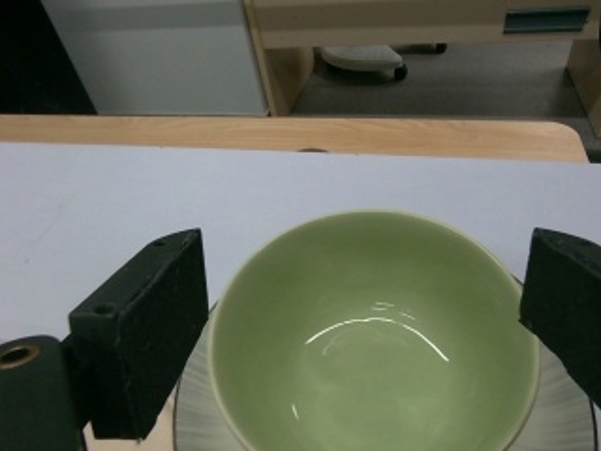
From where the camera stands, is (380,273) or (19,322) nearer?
(380,273)

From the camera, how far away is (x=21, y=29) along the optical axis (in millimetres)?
1214

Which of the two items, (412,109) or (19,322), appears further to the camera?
(412,109)

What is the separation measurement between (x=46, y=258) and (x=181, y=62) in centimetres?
128.3

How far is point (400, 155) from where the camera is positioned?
0.374 metres

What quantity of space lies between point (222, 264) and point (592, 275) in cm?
23.9

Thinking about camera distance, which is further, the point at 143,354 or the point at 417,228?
the point at 417,228

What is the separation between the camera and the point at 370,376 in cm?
19.5

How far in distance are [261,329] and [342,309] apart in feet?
0.156

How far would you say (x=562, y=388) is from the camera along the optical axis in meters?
0.165

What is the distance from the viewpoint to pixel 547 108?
4.540ft

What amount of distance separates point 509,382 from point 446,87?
166.1 cm

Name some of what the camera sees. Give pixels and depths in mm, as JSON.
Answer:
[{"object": "bowl", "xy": [372, 346], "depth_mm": 204}, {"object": "plate", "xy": [194, 416], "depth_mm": 184}]

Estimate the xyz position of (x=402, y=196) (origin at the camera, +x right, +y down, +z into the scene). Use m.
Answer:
(0.078, -0.022, 0.305)

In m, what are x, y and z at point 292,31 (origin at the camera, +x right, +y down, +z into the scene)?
(-0.026, -0.625, 1.311)

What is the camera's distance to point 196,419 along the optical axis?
0.600 feet

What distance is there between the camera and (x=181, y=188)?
1.183ft

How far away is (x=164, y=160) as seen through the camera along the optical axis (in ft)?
1.313
